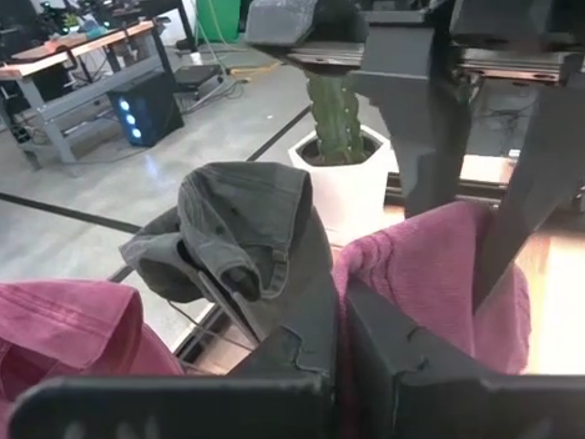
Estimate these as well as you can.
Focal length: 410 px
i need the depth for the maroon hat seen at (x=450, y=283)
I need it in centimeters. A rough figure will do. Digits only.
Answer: 12
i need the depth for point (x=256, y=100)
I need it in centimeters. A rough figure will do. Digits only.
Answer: 385
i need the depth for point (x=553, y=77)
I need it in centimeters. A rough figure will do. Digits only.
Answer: 11
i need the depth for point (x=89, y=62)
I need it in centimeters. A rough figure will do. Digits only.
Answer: 336
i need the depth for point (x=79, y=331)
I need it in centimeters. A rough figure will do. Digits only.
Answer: 31
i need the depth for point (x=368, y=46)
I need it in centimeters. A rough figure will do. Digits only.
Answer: 13
